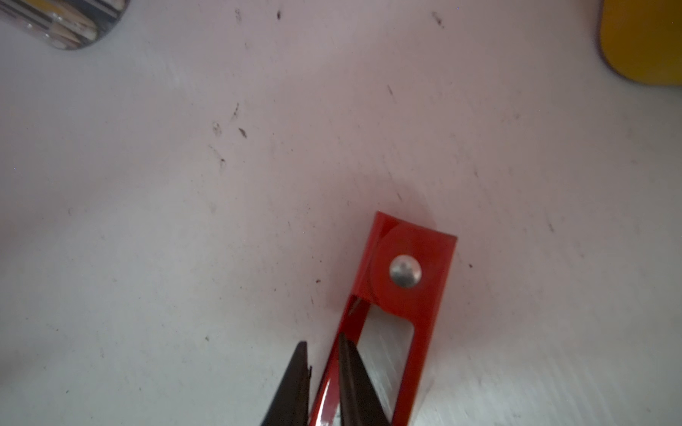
Operator: How far from the camera would you say the spot at pixel (42,297) is, in inches?
Robot: The depth is 6.0 in.
Operator: Of the spot at pixel (424,17) and the spot at pixel (132,346), is the latter farther from the camera? Yes or no?
Robot: Yes
Operator: How far away does the spot at pixel (503,77) sit from the point where this was shot, in inches?
Robot: Looks like 4.5 in.
Operator: how far away is the spot at pixel (371,377) from the camera in this shot
In inches, please.
Robot: The depth is 4.6 in.
Operator: I'd like the distance from the camera to the spot at pixel (214,105). In inches, please.
Robot: It's 5.4 in away.
Operator: Compute the depth of the spot at pixel (189,360) in camera coordinates. In inches, please.
Robot: The camera is 5.3 in from the spot at pixel (189,360).
